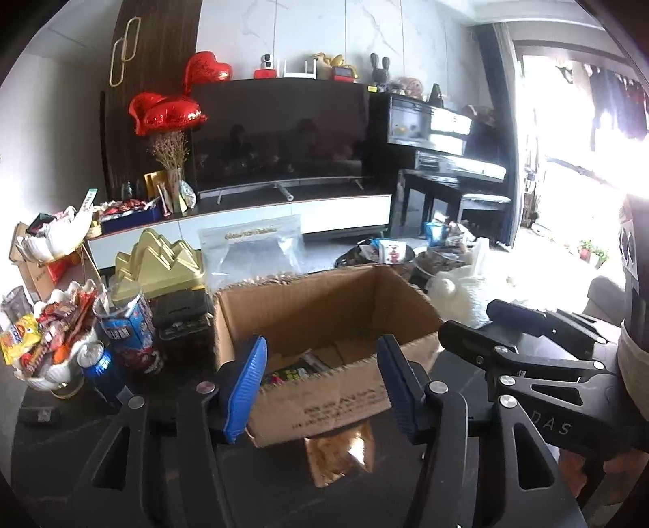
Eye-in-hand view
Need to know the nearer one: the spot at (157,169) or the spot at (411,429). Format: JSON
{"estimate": "spot at (411,429)"}
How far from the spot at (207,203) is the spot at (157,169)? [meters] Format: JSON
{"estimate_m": 0.45}
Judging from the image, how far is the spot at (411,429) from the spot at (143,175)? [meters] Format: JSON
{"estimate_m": 1.79}
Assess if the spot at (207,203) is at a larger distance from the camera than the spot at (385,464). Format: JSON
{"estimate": true}
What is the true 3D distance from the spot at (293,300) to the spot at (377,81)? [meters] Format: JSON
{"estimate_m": 1.84}
